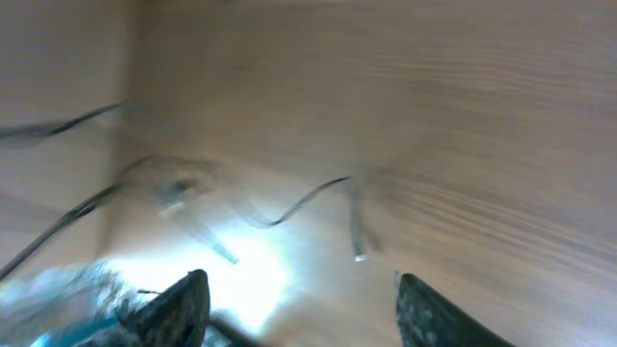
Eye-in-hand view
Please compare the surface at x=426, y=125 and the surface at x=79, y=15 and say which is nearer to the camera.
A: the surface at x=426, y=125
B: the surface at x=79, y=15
A

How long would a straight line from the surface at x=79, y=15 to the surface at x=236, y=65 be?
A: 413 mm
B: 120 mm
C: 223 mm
A

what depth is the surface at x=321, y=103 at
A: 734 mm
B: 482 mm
B

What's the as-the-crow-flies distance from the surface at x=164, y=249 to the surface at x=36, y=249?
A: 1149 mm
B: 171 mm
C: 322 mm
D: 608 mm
C

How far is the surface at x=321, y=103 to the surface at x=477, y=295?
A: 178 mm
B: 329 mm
B

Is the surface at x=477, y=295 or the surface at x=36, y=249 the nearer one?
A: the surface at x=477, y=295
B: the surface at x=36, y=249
A

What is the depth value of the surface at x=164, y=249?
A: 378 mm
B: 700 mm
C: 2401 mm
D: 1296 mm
B

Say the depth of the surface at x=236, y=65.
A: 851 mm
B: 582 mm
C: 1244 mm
B

